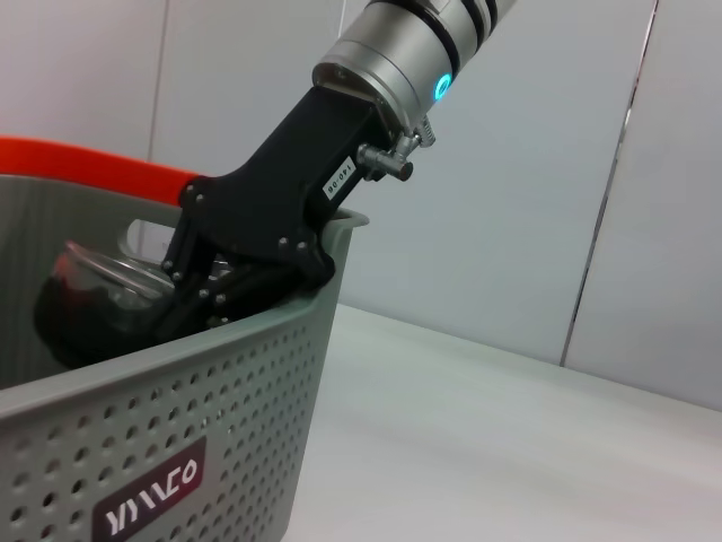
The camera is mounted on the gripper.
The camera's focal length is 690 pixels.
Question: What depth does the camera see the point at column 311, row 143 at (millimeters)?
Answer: That's 330 mm.

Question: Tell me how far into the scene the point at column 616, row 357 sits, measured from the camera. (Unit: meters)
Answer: Close to 0.846 m.

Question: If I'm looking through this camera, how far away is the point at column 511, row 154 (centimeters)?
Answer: Close to 86.5 cm.

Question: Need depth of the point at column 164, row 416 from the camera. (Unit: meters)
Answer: It's about 0.230 m away.

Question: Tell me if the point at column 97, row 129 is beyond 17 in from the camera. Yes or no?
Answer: Yes

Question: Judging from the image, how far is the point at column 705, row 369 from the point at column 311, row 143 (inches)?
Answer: Roughly 26.3 in.

